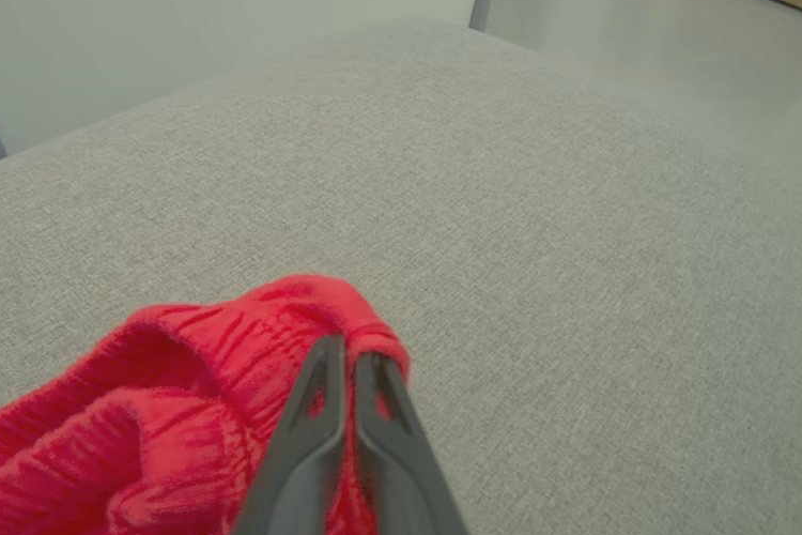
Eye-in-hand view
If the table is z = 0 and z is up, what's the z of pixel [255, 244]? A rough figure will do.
Relative to the table, the height of pixel [255, 244] is 0.00 m.
